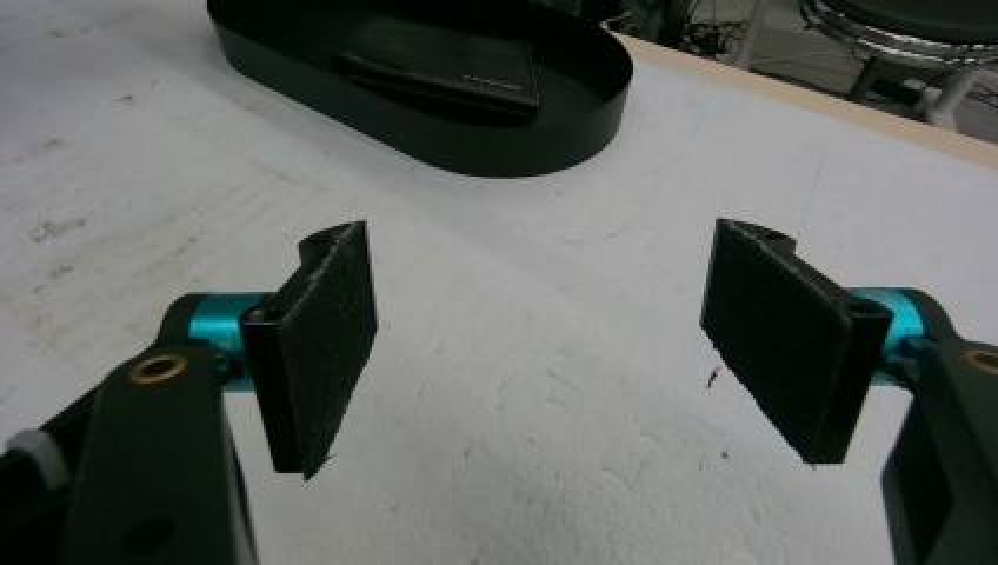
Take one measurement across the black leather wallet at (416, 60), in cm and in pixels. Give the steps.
Physical size ≈ 10.7 cm
Edge pixels: (343, 46), (535, 83)
Apparent size = √((535 − 343)² + (83 − 46)²) = 196 px
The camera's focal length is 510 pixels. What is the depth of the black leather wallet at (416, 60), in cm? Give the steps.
Depth = focal length × physical size ÷ apparent size = 510 × 10.7 ÷ 196 = 27.8 cm
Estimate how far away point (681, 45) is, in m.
1.74
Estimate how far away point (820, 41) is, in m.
1.91
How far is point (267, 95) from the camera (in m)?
0.31
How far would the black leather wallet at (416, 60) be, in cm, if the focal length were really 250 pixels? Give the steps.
Depth = focal length × physical size ÷ apparent size = 250 × 10.7 ÷ 196 = 13.6 cm
